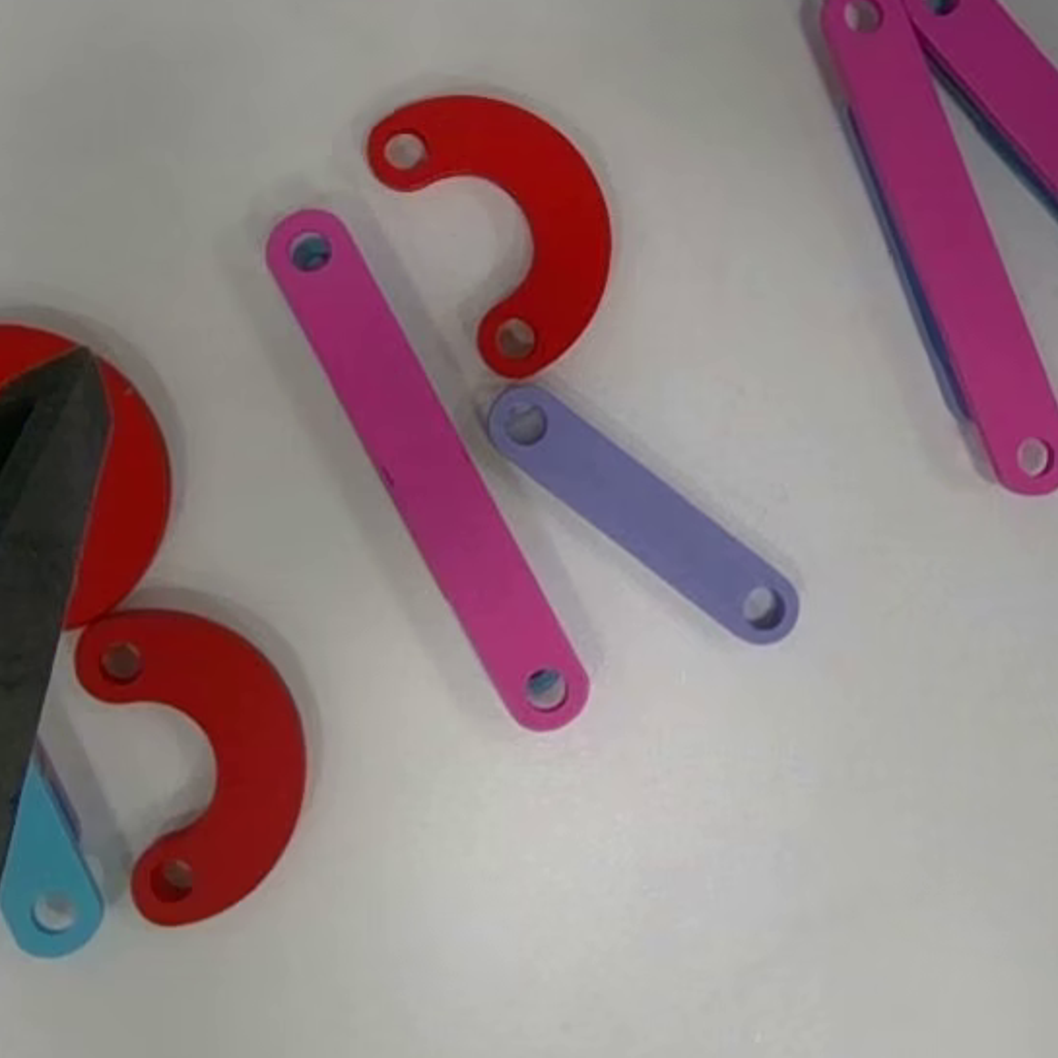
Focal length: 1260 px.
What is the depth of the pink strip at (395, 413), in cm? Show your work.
Real size ≈ 13.1 cm
Opposite edges: (289, 215), (562, 723)
Size in pixels = √((562 − 289)² + (723 − 215)²) = 577 px
Depth = focal length × real size ÷ size in pixels = 1260 × 13.1 ÷ 577 = 28.6 cm
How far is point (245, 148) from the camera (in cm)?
29.2
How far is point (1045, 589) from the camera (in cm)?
30.7
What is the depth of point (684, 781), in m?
0.299
